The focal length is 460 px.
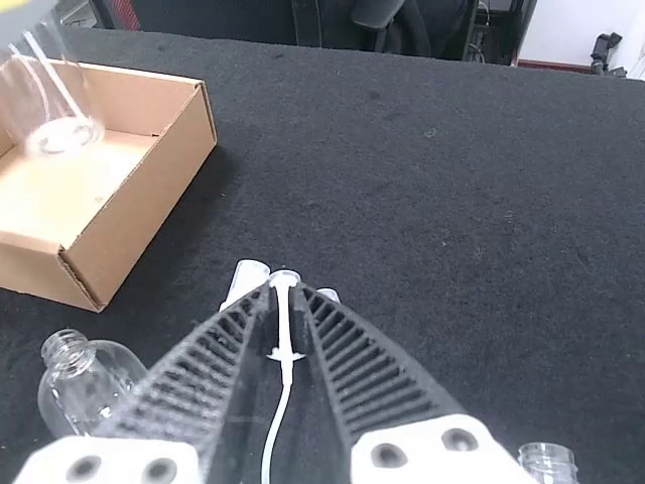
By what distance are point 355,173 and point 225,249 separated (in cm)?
10.2

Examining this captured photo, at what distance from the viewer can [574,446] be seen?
0.191 m

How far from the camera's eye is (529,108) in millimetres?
345

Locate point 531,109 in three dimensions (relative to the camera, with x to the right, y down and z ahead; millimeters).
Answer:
(162, -96, 344)

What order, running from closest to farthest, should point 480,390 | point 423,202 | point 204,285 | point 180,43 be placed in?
point 480,390 < point 204,285 < point 423,202 < point 180,43

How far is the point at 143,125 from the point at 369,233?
18.6cm

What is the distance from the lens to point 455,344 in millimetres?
223

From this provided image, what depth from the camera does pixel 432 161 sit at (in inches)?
12.24

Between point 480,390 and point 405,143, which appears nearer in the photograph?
point 480,390

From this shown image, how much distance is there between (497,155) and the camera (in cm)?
31.2

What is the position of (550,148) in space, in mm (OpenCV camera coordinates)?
(161, -61, 315)

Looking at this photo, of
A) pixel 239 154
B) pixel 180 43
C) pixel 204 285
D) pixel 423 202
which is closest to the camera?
pixel 204 285

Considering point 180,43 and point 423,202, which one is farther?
point 180,43

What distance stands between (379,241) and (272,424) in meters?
0.118

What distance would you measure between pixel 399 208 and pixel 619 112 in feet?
0.641

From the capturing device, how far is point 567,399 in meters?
0.204

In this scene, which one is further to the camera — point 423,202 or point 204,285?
point 423,202

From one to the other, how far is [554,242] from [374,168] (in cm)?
11.8

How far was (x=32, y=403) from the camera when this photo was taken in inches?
8.34

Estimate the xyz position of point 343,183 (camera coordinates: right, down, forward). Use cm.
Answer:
(1.8, -3.6, 30.1)

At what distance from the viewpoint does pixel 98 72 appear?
1.021 feet

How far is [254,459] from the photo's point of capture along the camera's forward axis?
0.192 meters

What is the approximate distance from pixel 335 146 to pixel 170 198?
0.391 feet
